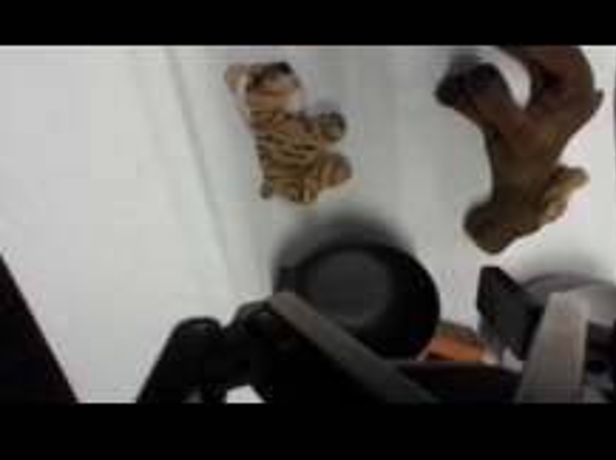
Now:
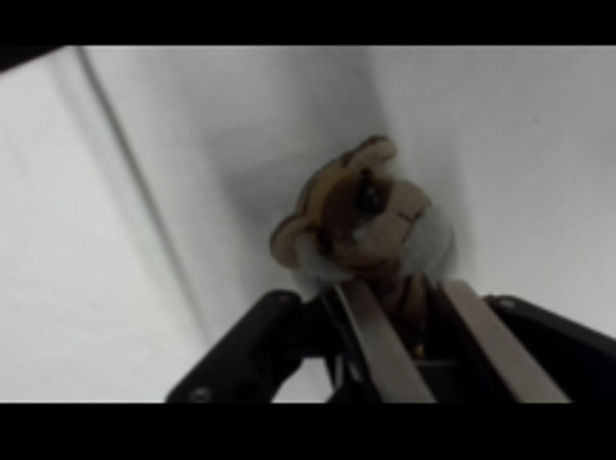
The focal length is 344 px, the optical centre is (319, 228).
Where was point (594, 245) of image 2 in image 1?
[384, 141]
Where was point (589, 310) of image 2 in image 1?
[380, 178]
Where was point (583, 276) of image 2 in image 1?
[378, 158]
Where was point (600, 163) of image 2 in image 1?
[389, 95]
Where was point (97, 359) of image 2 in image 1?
[105, 170]
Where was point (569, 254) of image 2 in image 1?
[372, 144]
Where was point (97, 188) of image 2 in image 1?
[118, 64]
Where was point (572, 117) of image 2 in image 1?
[375, 68]
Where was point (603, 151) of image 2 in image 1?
[390, 89]
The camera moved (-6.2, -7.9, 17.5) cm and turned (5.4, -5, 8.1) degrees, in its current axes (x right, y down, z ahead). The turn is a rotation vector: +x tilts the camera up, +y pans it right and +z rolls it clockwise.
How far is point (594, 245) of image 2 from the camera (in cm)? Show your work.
Match in image 1: (384, 141)
Lens distortion: small
With the camera's turn undone = (384, 141) rotated by (-5.4, 5, -8.1) degrees = (403, 163)
Disparity in x = 403 - 594 = -191 px
Pixels from centre = 403 - 319 = 84 px
Depth = (focal length · move right - pixels from centre · move ahead) / disparity = (344 · (-6.2) - 84 · 17.5) / (-191) = (-2132.8 - 1470) / (-191) = -3602.8 / (-191) = 18.9 cm
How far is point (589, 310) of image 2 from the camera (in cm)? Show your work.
Match in image 1: (380, 178)
Lens distortion: small
With the camera's turn undone = (380, 178) rotated by (-5.4, 5, -8.1) degrees = (405, 200)
Disparity in x = 405 - 589 = -184 px
Pixels from centre = 405 - 319 = 86 px
Depth = (focal length · move right - pixels from centre · move ahead) / disparity = (344 · (-6.2) - 86 · 17.5) / (-184) = (-2132.8 - 1505) / (-184) = -3637.8 / (-184) = 19.8 cm
